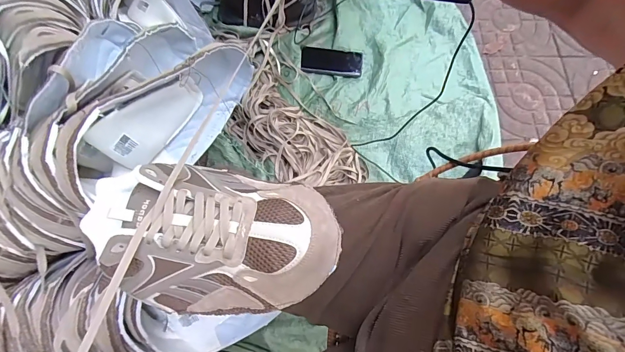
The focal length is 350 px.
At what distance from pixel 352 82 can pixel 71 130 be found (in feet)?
2.20

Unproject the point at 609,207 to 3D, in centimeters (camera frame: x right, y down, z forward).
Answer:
(17.9, 1.9, 21.3)

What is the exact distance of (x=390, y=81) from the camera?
2.941 ft

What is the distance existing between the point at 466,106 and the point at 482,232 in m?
0.69

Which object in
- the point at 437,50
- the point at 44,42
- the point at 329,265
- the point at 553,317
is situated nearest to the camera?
the point at 553,317

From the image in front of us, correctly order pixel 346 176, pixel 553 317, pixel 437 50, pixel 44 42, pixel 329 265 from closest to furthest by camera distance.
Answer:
pixel 553 317 < pixel 329 265 < pixel 44 42 < pixel 346 176 < pixel 437 50

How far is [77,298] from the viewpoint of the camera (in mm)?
389

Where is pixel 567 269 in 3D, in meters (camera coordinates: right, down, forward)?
(0.152, 0.056, 0.212)

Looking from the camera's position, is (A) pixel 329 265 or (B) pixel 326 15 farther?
(B) pixel 326 15

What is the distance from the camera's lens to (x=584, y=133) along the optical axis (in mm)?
221

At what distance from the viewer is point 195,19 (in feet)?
2.65

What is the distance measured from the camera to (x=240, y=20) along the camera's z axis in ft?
2.91

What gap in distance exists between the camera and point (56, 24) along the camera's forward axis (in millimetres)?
620

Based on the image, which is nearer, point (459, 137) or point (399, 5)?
point (459, 137)

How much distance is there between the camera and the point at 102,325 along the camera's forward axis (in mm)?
390

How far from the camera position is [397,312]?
329mm

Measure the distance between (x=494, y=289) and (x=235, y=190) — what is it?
0.24m

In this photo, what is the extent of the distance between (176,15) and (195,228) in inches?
26.63

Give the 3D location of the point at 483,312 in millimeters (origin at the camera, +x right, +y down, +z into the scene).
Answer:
(113, 90, 235)

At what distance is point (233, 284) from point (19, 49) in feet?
1.84

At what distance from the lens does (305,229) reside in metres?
0.31

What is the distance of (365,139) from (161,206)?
58.8cm
